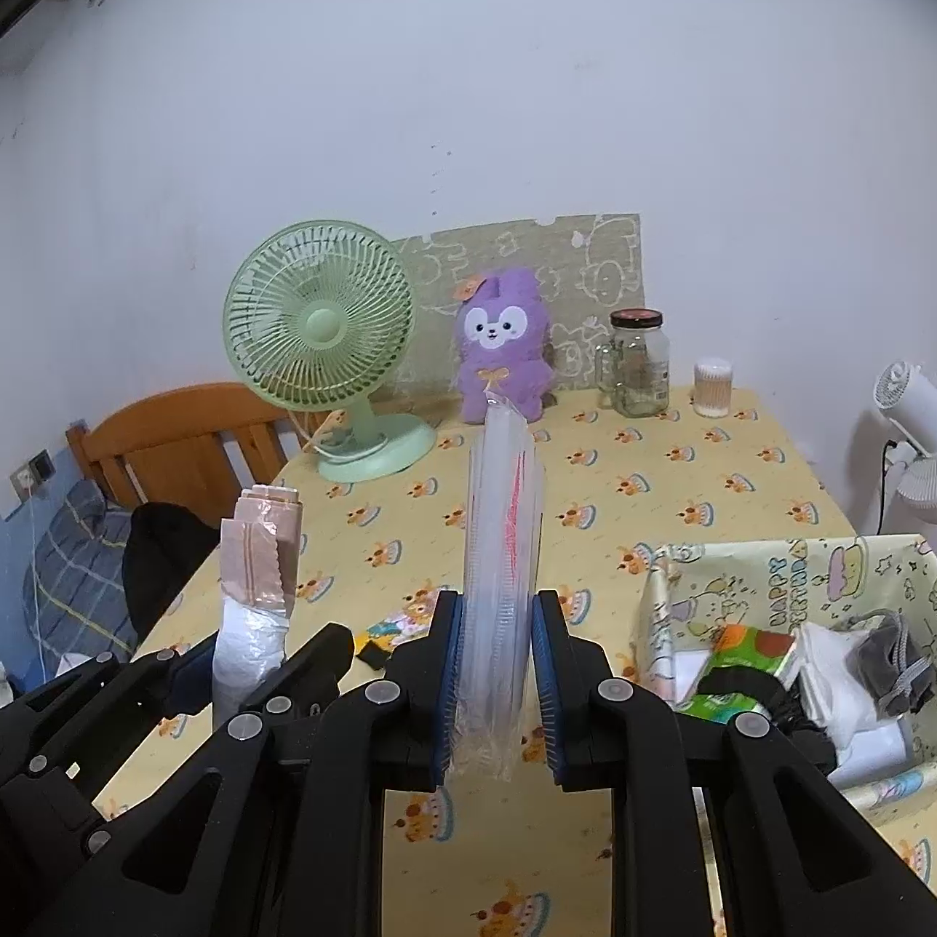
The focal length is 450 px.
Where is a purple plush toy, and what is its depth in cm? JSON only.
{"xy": [500, 324], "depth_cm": 57.9}
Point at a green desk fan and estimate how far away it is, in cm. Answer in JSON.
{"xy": [319, 308], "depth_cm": 39.9}
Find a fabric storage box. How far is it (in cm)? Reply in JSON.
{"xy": [772, 583], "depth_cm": 21.9}
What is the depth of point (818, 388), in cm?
62.2
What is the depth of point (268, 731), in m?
0.065
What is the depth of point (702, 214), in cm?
51.5
